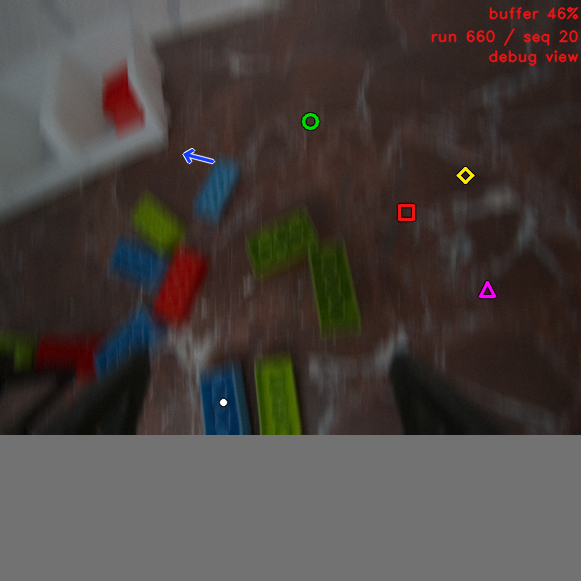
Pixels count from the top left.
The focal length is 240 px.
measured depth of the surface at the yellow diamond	25 cm.
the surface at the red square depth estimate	24 cm.
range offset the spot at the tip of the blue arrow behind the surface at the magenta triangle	10 cm.
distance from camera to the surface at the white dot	19 cm.
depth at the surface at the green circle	30 cm.
